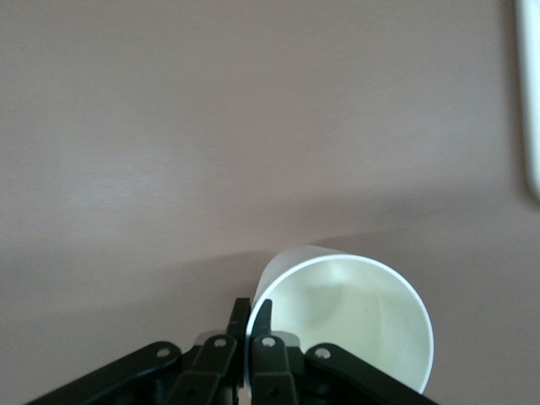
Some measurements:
(1) Next, the distance between the spot at (x=390, y=167) and the spot at (x=468, y=368). In cm, please.
Solution: About 17.8 cm
(2) Need to know if the spot at (x=325, y=284) is further from the camera than the spot at (x=381, y=354). True or false?
Solution: True
(3) how about the spot at (x=310, y=196), is it farther than 19 cm from the camera
True or false?
Solution: True
(4) How far is the spot at (x=468, y=368) from me, looking through this camera in cm?
Solution: About 26.6 cm
